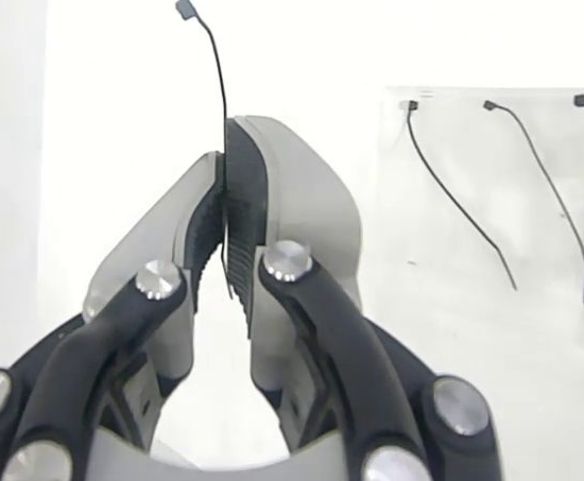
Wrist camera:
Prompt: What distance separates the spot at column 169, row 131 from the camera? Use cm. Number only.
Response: 31

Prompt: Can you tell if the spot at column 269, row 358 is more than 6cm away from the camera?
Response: yes

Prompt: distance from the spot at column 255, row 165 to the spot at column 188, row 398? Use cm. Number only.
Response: 28

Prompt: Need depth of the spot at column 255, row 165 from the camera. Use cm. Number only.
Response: 11

